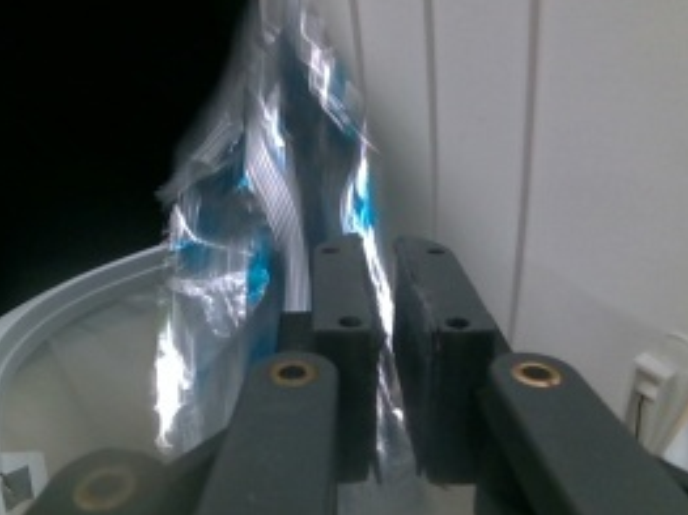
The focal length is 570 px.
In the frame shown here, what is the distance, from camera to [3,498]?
133 mm

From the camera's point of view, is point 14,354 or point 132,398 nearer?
point 14,354

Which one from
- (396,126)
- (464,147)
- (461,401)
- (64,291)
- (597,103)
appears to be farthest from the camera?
(64,291)

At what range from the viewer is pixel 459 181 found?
15.3 cm

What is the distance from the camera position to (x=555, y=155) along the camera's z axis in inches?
4.81

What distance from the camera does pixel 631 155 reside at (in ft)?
0.350

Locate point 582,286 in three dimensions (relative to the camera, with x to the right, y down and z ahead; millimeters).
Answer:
(53, 6, 128)

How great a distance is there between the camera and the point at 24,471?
0.470 ft

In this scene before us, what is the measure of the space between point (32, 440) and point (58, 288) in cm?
5.6

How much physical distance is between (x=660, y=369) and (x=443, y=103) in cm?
8.0

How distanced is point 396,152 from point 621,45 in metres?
0.079

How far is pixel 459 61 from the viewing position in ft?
0.453

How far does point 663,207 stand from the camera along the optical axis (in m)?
0.104

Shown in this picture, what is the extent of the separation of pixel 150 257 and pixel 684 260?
186mm

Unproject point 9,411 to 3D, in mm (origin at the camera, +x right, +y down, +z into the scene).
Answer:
(-101, 46, 168)

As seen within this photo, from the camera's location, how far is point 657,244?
0.108m

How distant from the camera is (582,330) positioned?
13.3cm

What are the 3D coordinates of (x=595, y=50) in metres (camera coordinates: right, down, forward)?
(0.047, -0.039, 0.106)

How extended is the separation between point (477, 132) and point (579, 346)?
0.186 ft

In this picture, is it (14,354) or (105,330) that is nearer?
(14,354)

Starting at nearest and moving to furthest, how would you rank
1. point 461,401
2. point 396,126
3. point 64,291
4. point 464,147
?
1. point 461,401
2. point 464,147
3. point 396,126
4. point 64,291

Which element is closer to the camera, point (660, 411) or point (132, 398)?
point (660, 411)

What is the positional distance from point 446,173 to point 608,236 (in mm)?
51
